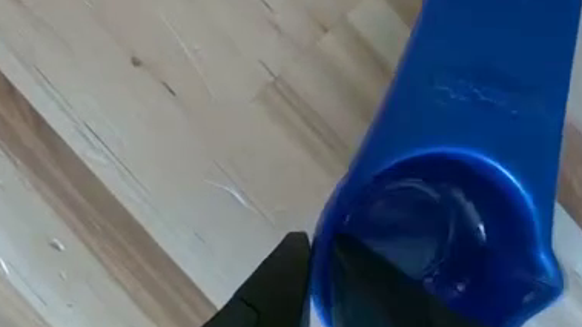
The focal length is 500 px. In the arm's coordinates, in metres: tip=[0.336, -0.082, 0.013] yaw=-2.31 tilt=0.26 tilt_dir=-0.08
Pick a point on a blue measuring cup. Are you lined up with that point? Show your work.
Blue measuring cup: pixel (444, 221)
Going straight down, the gripper lands at: (331, 228)
Gap right in the picture ≈ 0.026 m
Gap up in the picture ≈ 0.007 m
Picture right, in the arm's axes = (cos(yaw), sin(yaw)) = (cos(-2.31), sin(-2.31)) = (-0.674, -0.739)
Picture up, in the arm's axes = (-sin(yaw), cos(yaw)) = (0.739, -0.674)
Move = gap right * picture right + gap up * picture up = 0.026 * (-0.674, -0.739) + 0.007 * (0.739, -0.674) = (-0.012, -0.024) m
Goal = tip + move = (0.336, -0.082) + (-0.012, -0.024) = (0.324, -0.106) m
Length of the move = sqrt((-0.012)^2 + (-0.024)^2) = 0.027 m
Lined up (within 0.02 m)? 0.027 >= 0.02, so no
